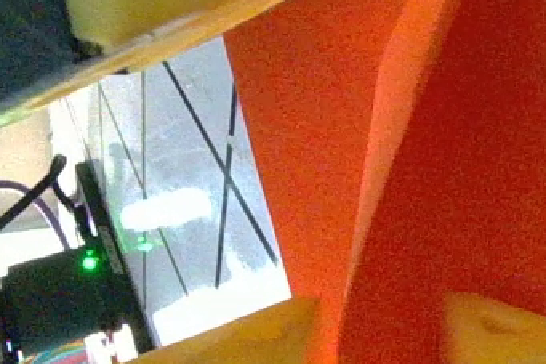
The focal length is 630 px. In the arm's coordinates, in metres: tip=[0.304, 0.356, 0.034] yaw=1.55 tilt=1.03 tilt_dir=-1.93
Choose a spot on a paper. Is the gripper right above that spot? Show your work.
Paper: pixel (493, 101)
Going straight down, the gripper lands at: (391, 322)
Offset right in the picture ≈ 0.011 m
Offset up in the picture ≈ 0.034 m
Picture right, in the arm's axes = (cos(yaw), sin(yaw)) = (cos(1.55), sin(1.55)) = (0.021, 1.000)
Picture up, in the arm's axes = (-sin(yaw), cos(yaw)) = (-1.000, 0.021)
Move = offset right × picture right + offset up × picture up = 0.011 × (0.021, 1.000) + 0.034 × (-1.000, 0.021) = (-0.034, 0.012) m
Goal = tip + move = (0.304, 0.356) + (-0.034, 0.012) = (0.270, 0.368) m
Distance to move = √((-0.034)² + 0.012²) = 0.036 m
Lined up (within 0.02 m)? 0.036 ≥ 0.02, so no
